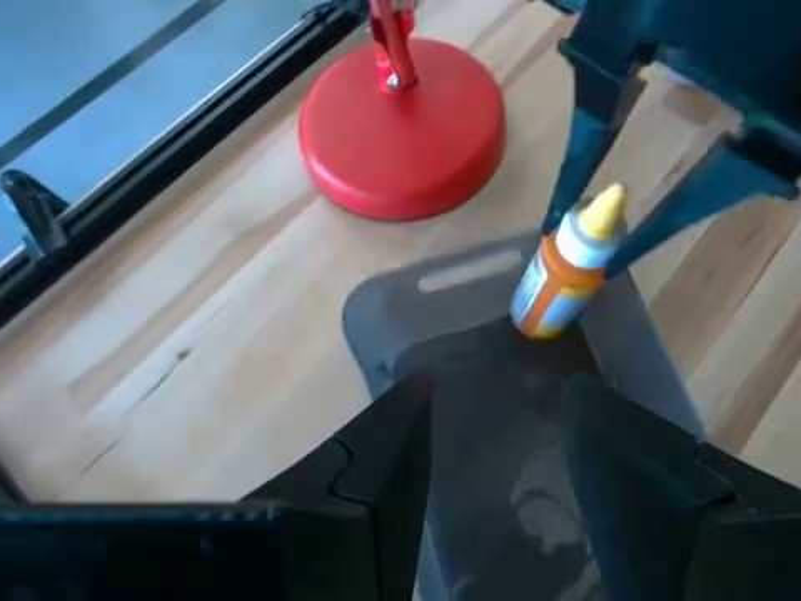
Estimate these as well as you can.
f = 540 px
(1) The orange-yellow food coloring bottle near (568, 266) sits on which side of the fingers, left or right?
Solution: right
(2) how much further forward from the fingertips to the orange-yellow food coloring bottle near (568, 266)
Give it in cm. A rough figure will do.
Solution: 12 cm
